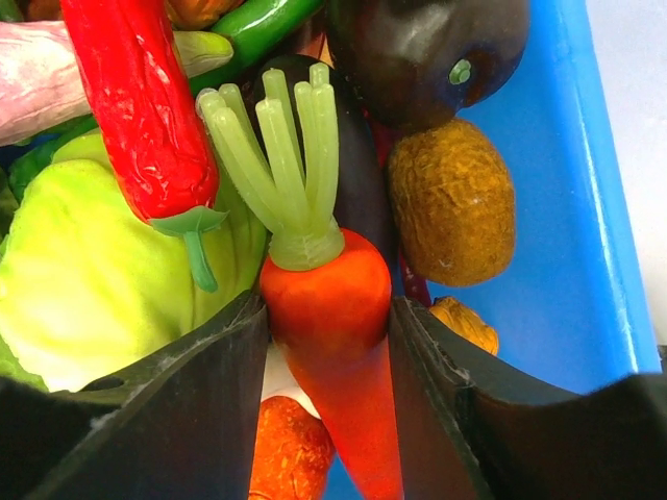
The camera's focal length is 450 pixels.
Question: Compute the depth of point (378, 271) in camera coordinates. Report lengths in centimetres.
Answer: 13.1 centimetres

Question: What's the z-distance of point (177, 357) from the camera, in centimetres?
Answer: 8.9 centimetres

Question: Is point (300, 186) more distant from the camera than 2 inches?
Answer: Yes

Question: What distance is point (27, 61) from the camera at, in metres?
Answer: 0.124 metres

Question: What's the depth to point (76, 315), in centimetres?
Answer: 12.1 centimetres

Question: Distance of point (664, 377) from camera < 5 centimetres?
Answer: Yes

